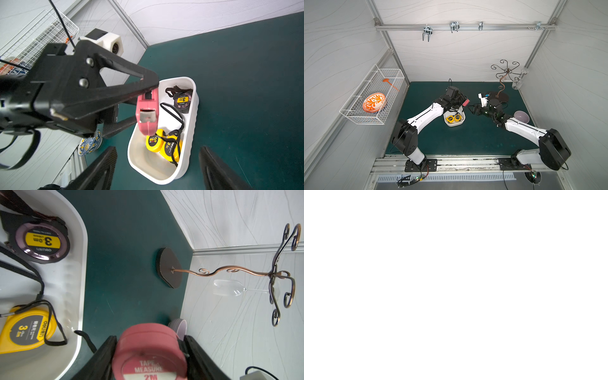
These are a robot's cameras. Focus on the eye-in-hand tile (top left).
- L/R offset to the pink tape measure at [147, 113] from the tips, in mm? No need to be exact.
= 11 left
- How far forward of the tool tip is the pink tape measure at [147, 113], along the tool axis, in mm? No need to be exact.
= 15
- In this wrist-cam shot, should you move up or down to point straight at the pink tape measure at [147, 113]?
= up
